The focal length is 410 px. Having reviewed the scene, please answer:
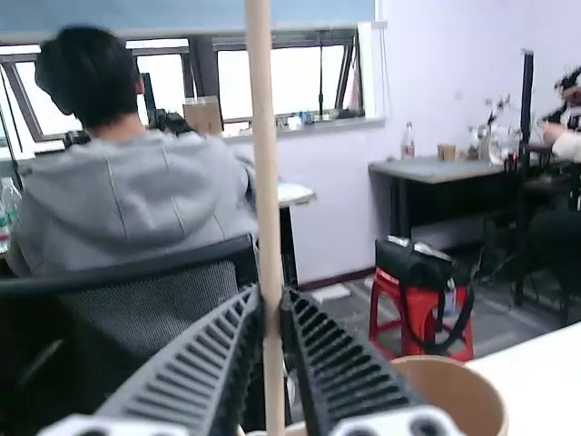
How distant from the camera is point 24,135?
6.420 ft

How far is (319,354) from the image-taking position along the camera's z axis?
3.74 inches

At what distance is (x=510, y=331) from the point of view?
5.896 ft

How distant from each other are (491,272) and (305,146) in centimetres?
123.5

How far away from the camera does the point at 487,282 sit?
2193 millimetres

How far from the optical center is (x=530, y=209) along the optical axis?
202.9 centimetres

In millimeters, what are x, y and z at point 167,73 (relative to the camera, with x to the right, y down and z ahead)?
(-588, -716, 2121)

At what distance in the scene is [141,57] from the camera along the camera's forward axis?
206.8 cm

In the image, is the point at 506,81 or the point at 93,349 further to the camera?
the point at 506,81

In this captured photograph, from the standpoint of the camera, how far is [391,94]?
2.445m

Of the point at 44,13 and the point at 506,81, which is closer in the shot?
the point at 44,13

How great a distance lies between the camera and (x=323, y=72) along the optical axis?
2.387m

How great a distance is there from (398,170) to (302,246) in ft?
2.265

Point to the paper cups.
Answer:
(453, 391)

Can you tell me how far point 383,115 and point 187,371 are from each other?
99.34 inches

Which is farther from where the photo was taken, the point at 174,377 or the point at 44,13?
the point at 44,13

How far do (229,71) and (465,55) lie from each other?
1458mm

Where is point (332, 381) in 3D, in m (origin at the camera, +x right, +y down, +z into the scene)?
(0.011, 0.036, 0.087)
